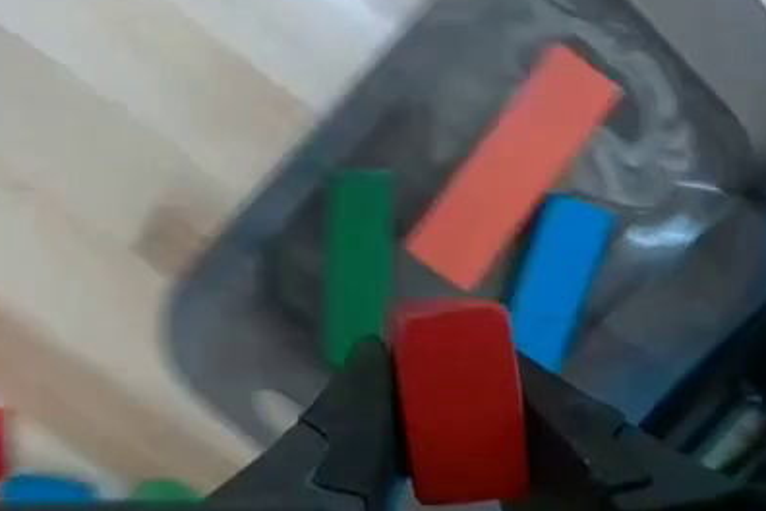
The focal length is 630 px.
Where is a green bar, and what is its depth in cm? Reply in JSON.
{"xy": [360, 266], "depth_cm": 23.0}
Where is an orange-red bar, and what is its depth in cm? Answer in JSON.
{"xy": [513, 165], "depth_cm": 22.3}
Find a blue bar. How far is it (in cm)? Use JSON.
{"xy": [559, 277], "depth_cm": 23.3}
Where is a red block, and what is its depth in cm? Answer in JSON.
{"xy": [455, 391], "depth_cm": 8.1}
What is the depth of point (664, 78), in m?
0.236
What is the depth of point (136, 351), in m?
0.257
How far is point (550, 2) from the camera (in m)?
0.231
